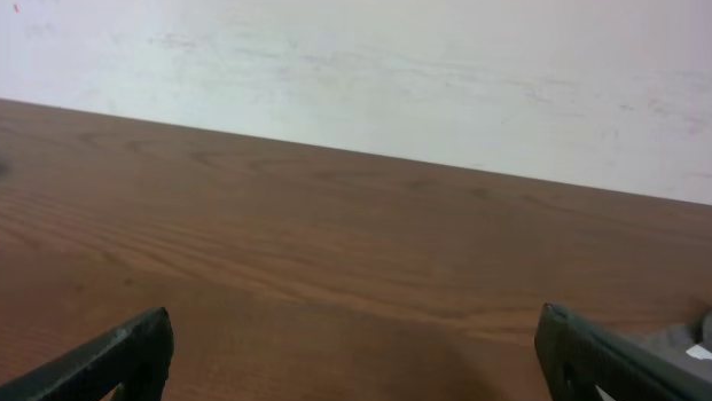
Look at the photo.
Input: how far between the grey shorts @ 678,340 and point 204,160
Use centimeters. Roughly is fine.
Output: 57cm
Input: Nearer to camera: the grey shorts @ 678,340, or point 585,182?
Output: the grey shorts @ 678,340
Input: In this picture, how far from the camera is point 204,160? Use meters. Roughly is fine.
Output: 0.54m
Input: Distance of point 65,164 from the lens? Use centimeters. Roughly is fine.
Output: 49cm
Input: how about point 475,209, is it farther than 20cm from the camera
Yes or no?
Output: yes
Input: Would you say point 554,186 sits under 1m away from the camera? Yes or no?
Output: yes
